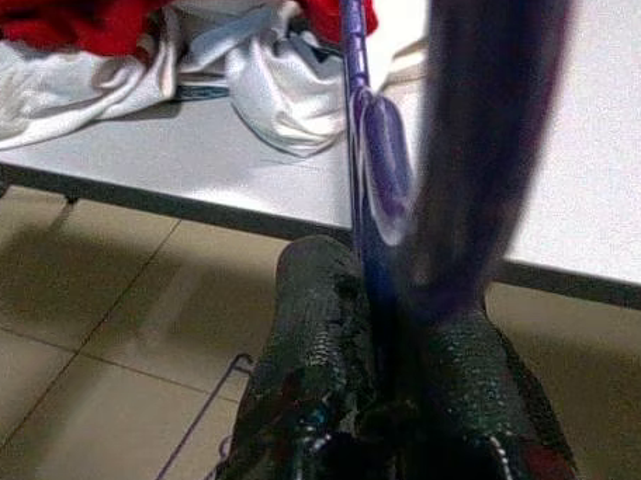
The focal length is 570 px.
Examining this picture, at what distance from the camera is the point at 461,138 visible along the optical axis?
0.064m

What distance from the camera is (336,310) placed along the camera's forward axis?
0.235ft

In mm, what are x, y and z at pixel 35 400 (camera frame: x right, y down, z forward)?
(-503, 284, 1022)

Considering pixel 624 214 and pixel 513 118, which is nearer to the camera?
pixel 513 118

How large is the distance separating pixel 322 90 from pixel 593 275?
15.9 centimetres

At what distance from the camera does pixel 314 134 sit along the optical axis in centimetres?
29.4

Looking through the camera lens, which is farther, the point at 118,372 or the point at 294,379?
the point at 118,372

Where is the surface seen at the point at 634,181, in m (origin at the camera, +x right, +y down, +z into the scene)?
(0.163, -0.030, 0.283)

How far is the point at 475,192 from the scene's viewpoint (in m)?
0.067

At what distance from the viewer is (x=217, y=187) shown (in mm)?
286

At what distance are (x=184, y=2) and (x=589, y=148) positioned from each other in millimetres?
247

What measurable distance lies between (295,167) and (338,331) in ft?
0.766

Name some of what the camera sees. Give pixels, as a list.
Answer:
- purple wire [360,110]

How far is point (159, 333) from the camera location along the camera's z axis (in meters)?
1.105

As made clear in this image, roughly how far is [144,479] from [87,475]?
0.306ft

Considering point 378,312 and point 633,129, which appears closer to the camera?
point 378,312

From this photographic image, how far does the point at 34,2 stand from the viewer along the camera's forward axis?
0.300 metres

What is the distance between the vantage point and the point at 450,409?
0.196 ft
